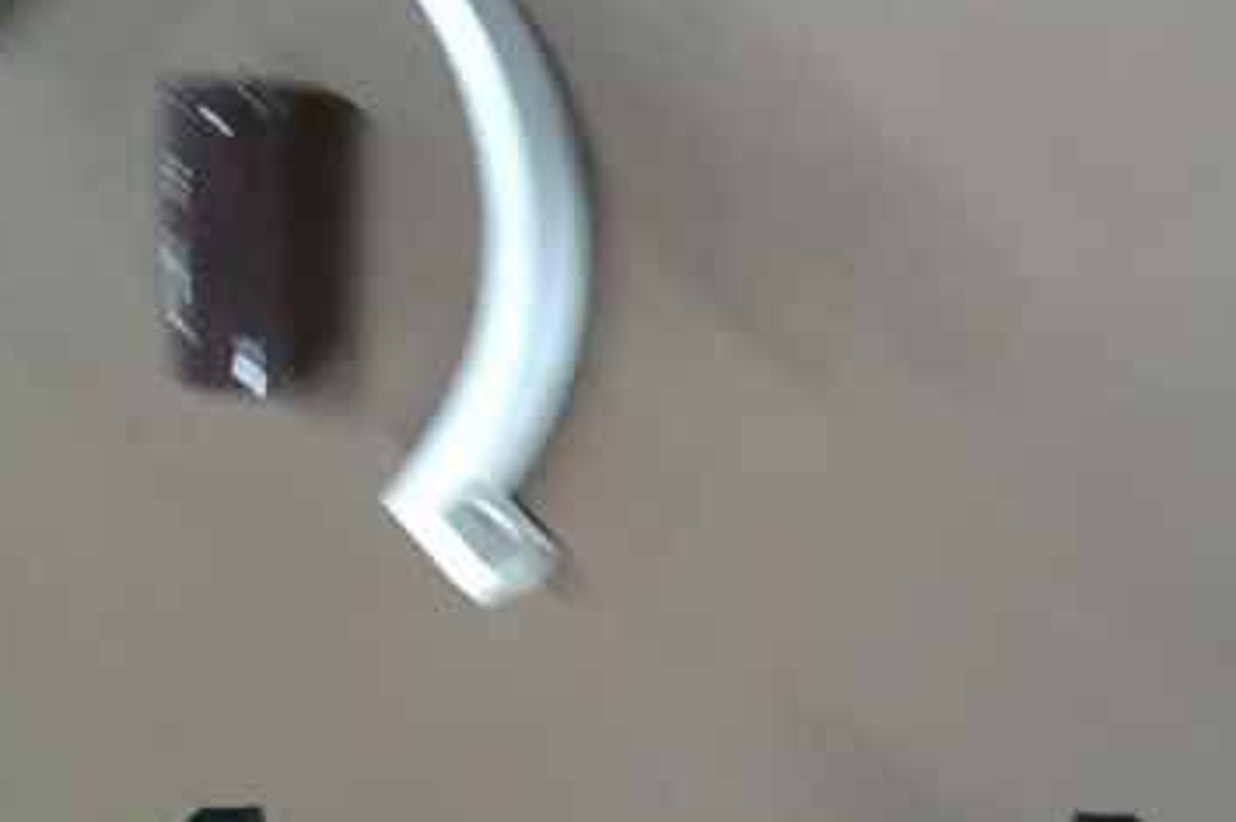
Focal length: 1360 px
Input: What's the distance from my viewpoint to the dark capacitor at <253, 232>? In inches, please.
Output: around 10.4 in
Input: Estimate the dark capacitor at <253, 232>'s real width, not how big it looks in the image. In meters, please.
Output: around 0.036 m
